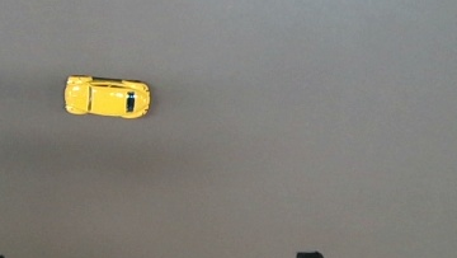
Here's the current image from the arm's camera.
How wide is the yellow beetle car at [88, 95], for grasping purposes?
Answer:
4.3 cm
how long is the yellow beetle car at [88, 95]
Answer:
10.2 cm
